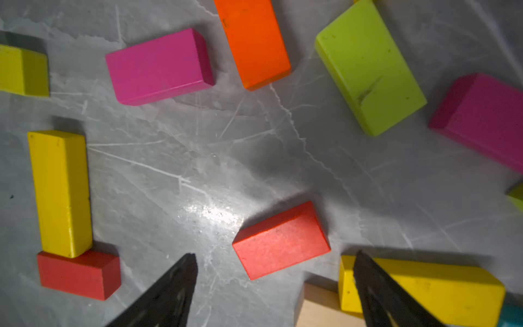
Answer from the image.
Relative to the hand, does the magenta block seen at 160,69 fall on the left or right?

My answer: left.

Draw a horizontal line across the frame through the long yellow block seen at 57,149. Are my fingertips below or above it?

In the frame, the fingertips are below the long yellow block seen at 57,149.

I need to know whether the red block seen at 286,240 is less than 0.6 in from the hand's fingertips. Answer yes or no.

No.

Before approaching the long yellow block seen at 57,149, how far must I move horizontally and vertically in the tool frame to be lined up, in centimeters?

It's 15.1 cm left and 3.6 cm up.

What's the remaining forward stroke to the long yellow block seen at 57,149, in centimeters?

About 5.6 cm along the axis.

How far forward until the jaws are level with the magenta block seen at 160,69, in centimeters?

5.9 cm in the pointing direction.

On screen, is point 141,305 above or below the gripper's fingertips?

In the shot, point 141,305 is below the gripper's fingertips.

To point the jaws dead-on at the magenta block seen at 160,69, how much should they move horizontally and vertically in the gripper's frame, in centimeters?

You'd move 6.5 cm left and 8.4 cm up.

